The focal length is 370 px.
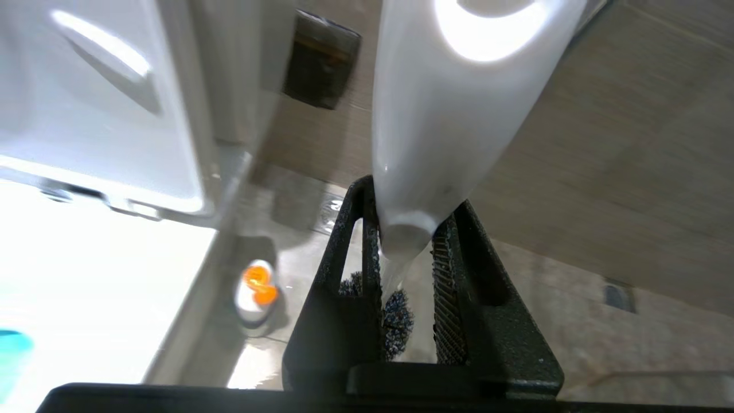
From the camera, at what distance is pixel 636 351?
2.807 ft

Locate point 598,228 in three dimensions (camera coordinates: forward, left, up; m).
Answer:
(0.752, -0.466, -0.044)

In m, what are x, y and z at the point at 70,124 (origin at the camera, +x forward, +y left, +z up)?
(0.241, 0.197, 0.054)

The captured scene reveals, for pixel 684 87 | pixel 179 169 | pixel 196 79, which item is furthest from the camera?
pixel 684 87

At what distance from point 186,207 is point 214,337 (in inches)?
18.26

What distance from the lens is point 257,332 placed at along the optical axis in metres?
0.636

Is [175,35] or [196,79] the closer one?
[175,35]

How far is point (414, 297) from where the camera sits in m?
0.797

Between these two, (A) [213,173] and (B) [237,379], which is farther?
(B) [237,379]

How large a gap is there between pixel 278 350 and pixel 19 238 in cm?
48.1

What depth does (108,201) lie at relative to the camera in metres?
0.311

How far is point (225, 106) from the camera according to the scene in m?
0.281

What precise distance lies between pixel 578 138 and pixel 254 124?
469mm

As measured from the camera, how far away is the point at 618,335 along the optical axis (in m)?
0.863

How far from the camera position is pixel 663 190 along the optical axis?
0.617m

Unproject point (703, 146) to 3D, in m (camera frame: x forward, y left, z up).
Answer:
(0.518, -0.471, 0.085)

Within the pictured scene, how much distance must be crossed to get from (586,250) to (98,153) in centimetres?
90.3

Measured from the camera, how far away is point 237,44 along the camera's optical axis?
9.49 inches

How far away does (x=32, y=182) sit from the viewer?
30.8cm

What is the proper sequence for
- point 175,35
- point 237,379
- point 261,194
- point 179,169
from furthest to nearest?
point 261,194
point 237,379
point 179,169
point 175,35

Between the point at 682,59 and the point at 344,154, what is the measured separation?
535 mm

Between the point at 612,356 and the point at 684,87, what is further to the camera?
the point at 612,356

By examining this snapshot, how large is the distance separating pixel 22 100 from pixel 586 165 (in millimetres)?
683
